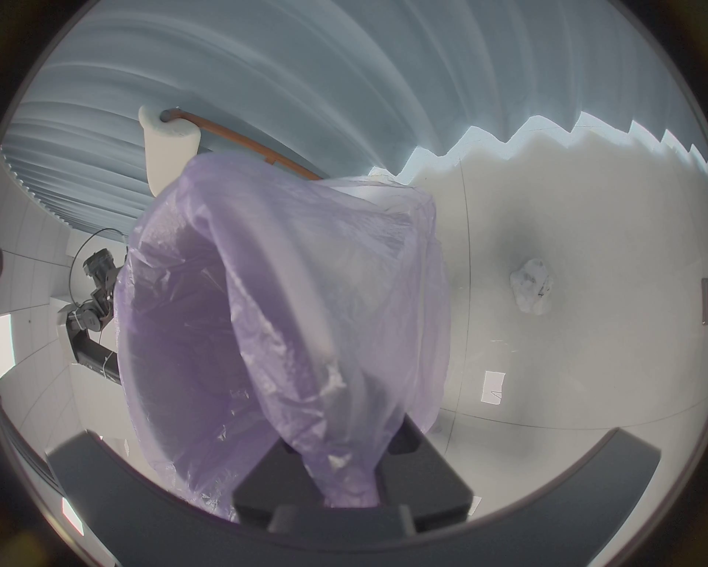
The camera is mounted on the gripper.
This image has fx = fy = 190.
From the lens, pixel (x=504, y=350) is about 34 cm away.
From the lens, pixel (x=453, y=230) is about 47 cm away.
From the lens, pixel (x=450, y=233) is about 48 cm away.
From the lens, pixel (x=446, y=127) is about 40 cm away.
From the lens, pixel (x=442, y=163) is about 52 cm away.
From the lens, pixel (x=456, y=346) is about 42 cm away.
